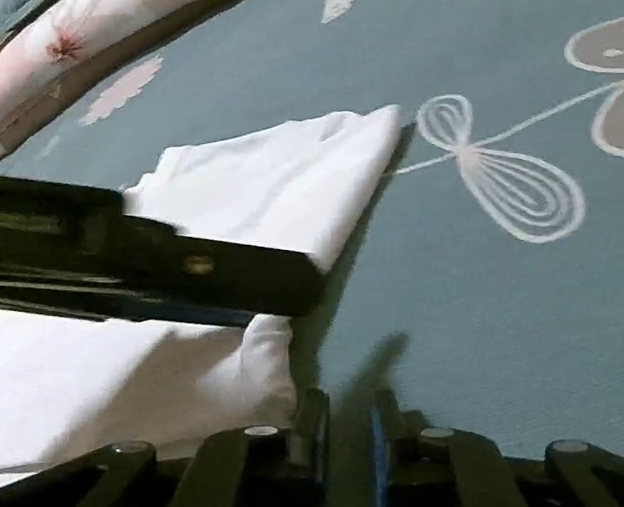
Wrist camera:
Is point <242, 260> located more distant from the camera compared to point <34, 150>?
No.
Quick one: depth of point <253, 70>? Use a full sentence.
In this image, the depth of point <253, 70> is roughly 468 mm.
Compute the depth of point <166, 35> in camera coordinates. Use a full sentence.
From the look of it, point <166, 35> is 842 mm from the camera.
